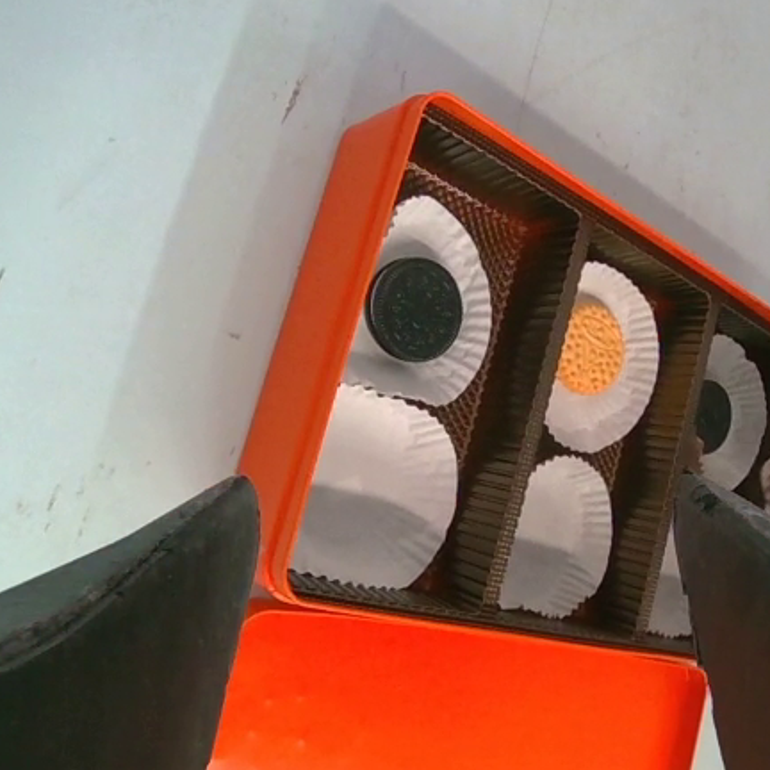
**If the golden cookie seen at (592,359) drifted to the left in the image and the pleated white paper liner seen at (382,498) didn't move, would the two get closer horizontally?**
yes

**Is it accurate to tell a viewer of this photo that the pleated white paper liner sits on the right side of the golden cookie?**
no

